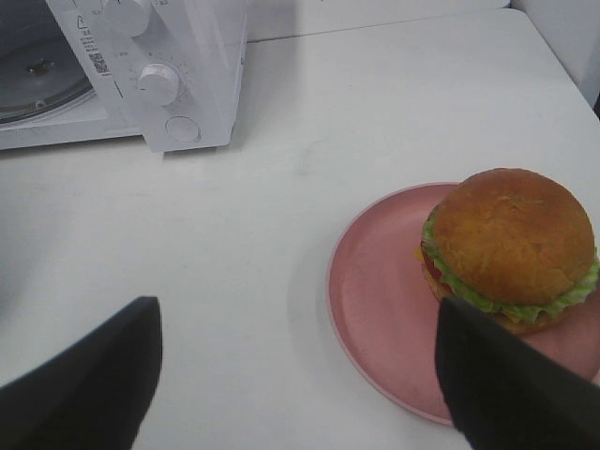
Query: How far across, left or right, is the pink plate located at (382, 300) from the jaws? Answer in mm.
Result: 73 mm to the right
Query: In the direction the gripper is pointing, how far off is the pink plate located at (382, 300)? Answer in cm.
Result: 23.2 cm
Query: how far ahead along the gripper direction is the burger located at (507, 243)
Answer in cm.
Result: 17.1 cm
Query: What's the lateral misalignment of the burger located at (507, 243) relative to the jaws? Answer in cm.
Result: 13.7 cm to the right
